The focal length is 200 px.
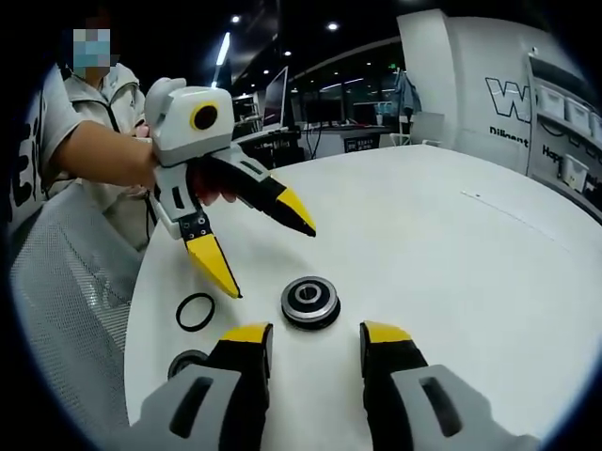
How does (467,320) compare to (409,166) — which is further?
(409,166)

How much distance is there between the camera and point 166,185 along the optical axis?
131 mm

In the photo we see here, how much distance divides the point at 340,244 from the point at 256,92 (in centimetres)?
505.1

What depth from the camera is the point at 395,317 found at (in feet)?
0.431

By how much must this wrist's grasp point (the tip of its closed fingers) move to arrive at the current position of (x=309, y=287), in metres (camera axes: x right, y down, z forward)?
(-0.004, -0.019, 0.020)

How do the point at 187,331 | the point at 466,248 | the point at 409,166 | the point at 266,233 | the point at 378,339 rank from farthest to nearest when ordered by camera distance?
the point at 409,166 → the point at 266,233 → the point at 466,248 → the point at 187,331 → the point at 378,339

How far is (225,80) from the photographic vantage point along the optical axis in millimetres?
3144

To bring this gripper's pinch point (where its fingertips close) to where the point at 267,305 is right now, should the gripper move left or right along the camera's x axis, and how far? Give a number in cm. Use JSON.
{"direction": "left", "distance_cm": 4.0}

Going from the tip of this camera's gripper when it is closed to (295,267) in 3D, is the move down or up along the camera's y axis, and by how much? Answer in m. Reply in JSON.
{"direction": "up", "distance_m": 0.025}

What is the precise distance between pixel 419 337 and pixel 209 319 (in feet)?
0.556

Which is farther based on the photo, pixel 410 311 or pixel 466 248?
pixel 466 248

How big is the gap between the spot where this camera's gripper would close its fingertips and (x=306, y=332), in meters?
0.016

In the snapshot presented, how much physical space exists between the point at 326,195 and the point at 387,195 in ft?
0.345

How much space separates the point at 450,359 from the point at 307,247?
7.10 inches

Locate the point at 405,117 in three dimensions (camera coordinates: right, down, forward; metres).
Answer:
(1.128, -1.332, 1.877)

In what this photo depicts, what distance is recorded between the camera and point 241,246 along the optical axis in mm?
239

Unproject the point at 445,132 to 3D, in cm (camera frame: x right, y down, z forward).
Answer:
(146.5, -106.2, 159.8)

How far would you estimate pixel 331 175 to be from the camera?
17.83 inches

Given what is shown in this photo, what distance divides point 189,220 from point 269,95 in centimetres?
87.6

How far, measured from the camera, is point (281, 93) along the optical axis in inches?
23.43

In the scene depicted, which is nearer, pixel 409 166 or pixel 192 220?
pixel 192 220

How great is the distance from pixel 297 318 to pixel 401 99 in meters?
2.503

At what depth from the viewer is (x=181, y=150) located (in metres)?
0.133

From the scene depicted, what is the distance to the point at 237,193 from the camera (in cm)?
19.2

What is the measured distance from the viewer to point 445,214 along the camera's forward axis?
247 millimetres

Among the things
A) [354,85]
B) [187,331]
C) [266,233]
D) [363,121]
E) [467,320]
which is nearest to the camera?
[467,320]

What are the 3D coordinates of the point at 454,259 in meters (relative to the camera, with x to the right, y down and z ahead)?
(0.153, 0.031, 0.169)
